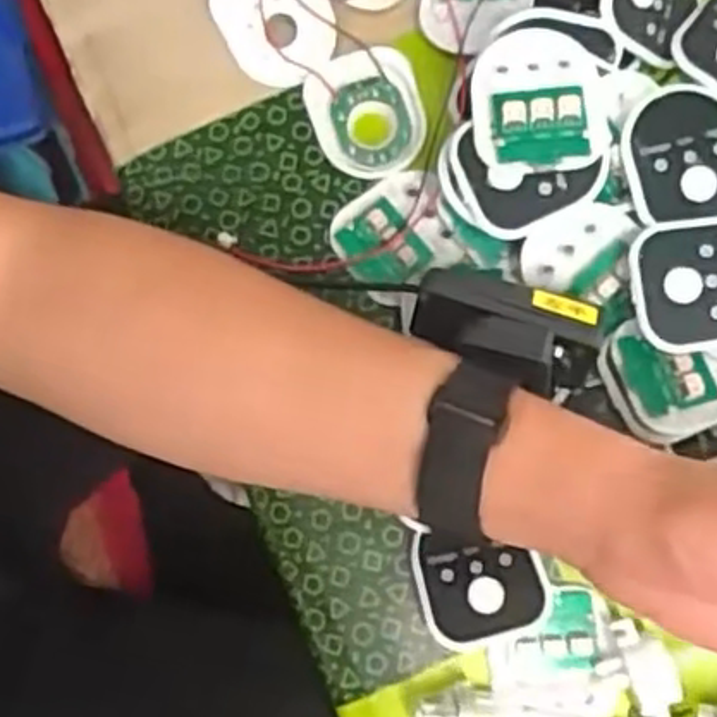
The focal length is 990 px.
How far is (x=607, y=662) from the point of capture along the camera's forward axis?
0.393 m

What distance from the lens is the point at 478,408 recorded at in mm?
345

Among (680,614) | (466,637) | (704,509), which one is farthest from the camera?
(466,637)

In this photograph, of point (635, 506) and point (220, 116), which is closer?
point (635, 506)

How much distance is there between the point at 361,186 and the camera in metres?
0.435

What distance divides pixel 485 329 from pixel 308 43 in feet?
0.549

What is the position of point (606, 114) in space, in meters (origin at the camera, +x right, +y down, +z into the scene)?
(0.100, -0.099, 0.399)

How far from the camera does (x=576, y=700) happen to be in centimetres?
39.6

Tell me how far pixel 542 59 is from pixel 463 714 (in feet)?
0.829

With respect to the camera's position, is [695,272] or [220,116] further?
[220,116]

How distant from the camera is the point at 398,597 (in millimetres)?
410

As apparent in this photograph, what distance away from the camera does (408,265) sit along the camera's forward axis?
0.421 m

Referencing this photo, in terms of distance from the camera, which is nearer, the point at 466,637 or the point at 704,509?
the point at 704,509

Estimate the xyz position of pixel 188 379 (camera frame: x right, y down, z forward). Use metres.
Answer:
(-0.064, 0.008, 0.377)

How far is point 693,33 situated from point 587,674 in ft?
0.878

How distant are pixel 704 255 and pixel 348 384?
0.144 m

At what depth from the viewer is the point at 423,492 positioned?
0.352m

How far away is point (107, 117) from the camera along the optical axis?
45.0 centimetres

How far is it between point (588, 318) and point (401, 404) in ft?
0.267

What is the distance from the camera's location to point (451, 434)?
0.346 metres

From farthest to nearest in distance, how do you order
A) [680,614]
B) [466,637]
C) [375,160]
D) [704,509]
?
[375,160], [466,637], [680,614], [704,509]

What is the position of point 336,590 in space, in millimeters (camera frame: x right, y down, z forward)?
(-9, 94, 412)

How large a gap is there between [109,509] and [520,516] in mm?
426
